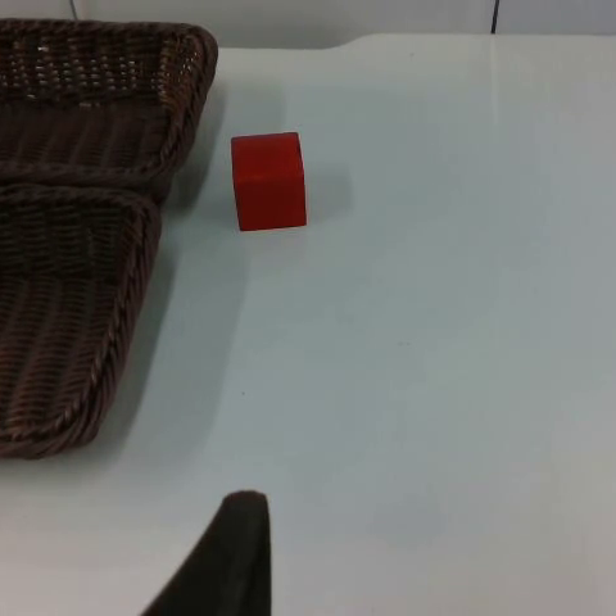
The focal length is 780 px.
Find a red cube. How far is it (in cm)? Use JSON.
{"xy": [268, 181], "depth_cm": 54.0}
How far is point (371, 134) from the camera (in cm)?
64.3
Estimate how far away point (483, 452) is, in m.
0.445
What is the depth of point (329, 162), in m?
0.622
